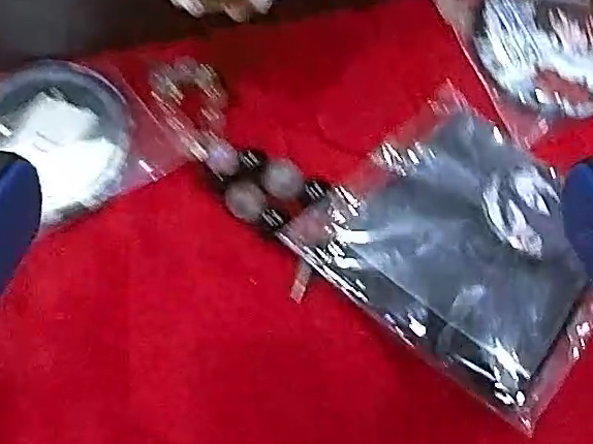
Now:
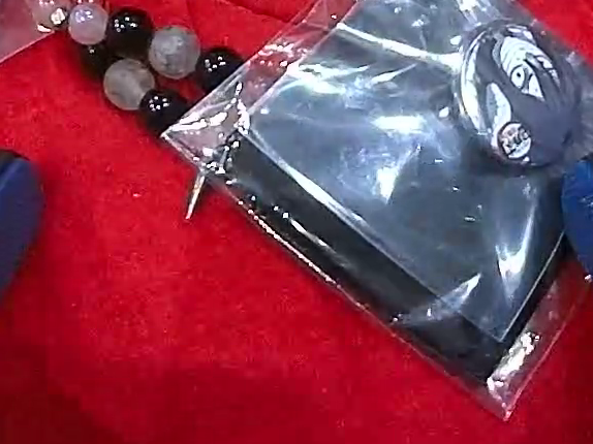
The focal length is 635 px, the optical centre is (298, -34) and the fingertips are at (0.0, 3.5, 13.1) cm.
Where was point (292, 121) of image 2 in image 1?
[369, 224]
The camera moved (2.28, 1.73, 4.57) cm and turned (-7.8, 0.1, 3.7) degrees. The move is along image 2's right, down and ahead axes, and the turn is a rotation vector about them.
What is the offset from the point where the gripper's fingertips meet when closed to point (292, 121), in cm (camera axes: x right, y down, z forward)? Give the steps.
Match in image 1: (369, 224)
Lens distortion: too large to triangulate
Estimated depth ≈ 11.1 cm
Right of the camera = (x − centre x) × depth ÷ focal length = (292 − 298) × 11.1 ÷ 635 = -0.1 cm
Down from the camera = (y − centre y) × depth ÷ focal length = (121 − (-34)) × 11.1 ÷ 635 = 2.7 cm
Offset = (right, down, depth) − fingertips = (-0.1, 2.7, 11.1) − (0.0, 3.5, 13.1) = (-0.1, -0.8, -2.0) cm
Between the fingers? maybe
